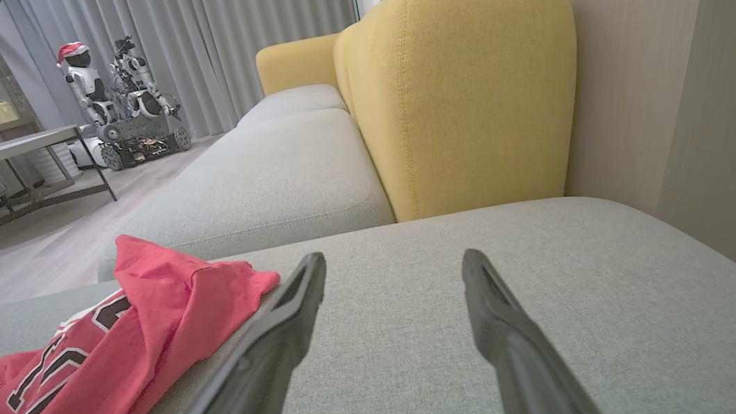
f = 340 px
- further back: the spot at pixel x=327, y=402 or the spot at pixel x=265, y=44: the spot at pixel x=265, y=44
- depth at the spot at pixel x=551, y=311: 0.26 meters
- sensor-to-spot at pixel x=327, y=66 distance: 2.70 meters
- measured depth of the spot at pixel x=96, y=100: 3.13 meters
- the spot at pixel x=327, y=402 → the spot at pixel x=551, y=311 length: 0.19 meters
